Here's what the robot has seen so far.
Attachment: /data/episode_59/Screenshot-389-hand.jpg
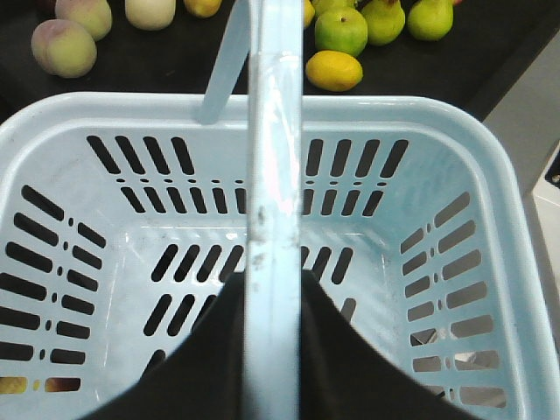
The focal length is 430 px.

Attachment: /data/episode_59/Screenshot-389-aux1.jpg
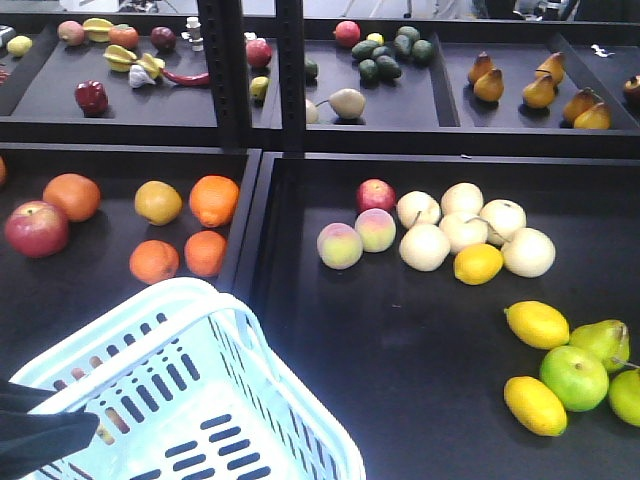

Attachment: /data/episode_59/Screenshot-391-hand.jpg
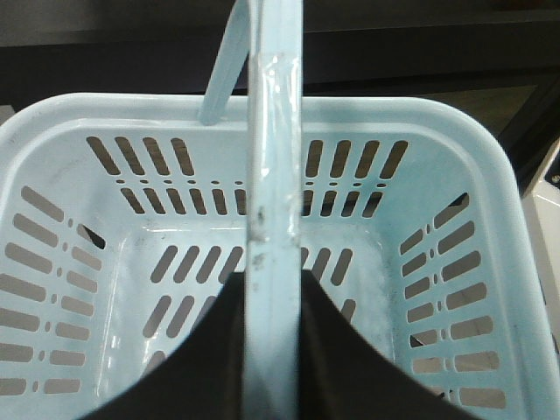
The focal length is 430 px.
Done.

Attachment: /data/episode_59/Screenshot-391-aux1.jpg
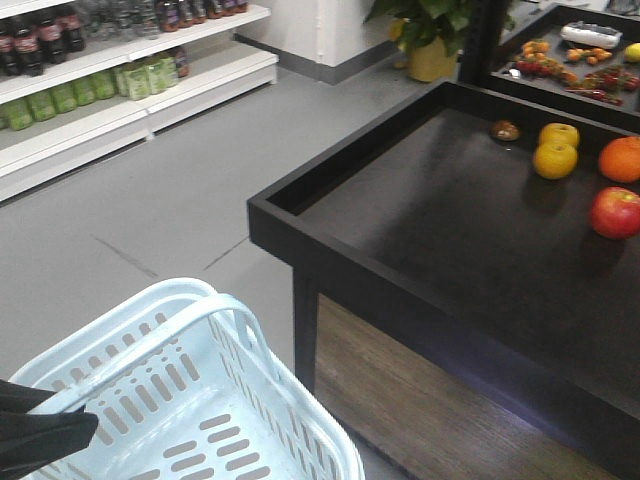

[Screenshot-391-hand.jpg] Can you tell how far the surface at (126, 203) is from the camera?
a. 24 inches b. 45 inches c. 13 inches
c. 13 inches

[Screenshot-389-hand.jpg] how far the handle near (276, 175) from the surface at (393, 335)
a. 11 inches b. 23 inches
a. 11 inches

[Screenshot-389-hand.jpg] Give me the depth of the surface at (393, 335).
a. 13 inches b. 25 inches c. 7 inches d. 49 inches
a. 13 inches

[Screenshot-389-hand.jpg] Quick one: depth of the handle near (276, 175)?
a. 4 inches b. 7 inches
a. 4 inches

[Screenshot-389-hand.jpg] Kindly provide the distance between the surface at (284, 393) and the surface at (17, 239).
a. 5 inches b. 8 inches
b. 8 inches

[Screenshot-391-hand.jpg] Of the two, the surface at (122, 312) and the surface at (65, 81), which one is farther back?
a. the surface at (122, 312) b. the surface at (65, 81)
b. the surface at (65, 81)

